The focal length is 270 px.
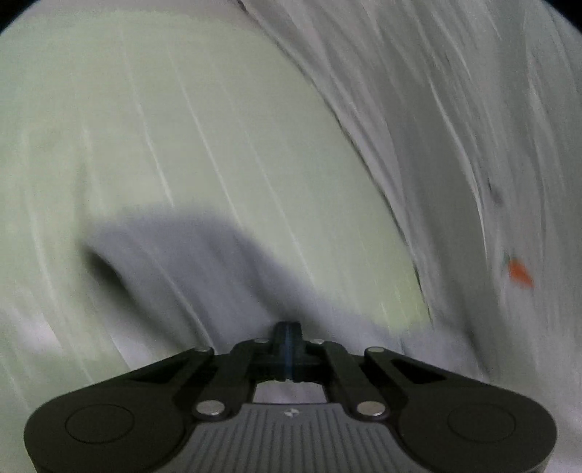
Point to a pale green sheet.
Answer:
(175, 153)

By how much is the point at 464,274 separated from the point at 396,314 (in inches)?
5.91

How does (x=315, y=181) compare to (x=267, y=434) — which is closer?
(x=267, y=434)

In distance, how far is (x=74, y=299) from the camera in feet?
0.388

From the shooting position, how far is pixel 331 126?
35.6cm

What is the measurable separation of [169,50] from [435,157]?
14.74 inches

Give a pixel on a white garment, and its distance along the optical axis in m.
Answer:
[455,120], 0.297 m

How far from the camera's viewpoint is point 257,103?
0.261 metres

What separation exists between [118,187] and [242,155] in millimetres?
118

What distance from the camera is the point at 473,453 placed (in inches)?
1.49

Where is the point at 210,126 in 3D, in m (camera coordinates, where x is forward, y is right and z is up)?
(0.212, -0.073, 0.124)

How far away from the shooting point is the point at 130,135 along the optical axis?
159 millimetres

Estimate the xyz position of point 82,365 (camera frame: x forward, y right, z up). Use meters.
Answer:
(0.112, -0.118, -0.056)

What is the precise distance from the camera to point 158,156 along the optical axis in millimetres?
173

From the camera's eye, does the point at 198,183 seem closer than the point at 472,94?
Yes

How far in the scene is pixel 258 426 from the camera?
5.4cm

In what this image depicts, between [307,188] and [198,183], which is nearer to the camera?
[198,183]

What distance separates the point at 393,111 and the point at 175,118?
318mm

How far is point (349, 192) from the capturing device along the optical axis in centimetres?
33.8
